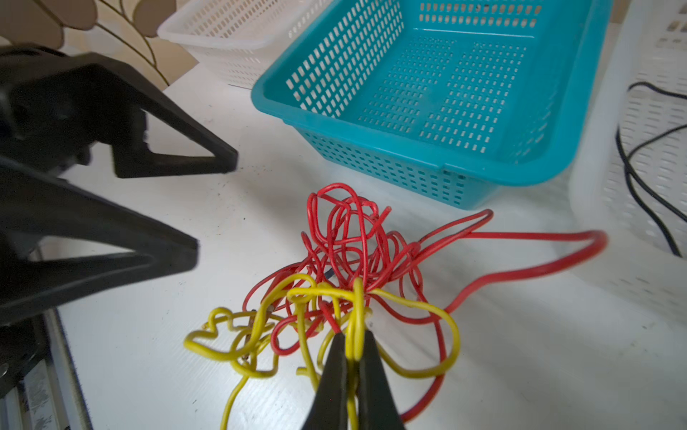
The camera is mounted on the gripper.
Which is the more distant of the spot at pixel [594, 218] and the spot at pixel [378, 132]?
the spot at pixel [378, 132]

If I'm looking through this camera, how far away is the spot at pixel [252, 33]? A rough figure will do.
approx. 0.50 meters

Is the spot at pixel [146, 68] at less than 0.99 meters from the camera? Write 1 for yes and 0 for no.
1

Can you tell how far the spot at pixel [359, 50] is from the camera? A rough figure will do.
approx. 0.33 meters

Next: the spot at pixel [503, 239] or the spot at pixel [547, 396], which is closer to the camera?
the spot at pixel [547, 396]

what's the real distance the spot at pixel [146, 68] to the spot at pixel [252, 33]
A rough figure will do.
approx. 0.26 meters

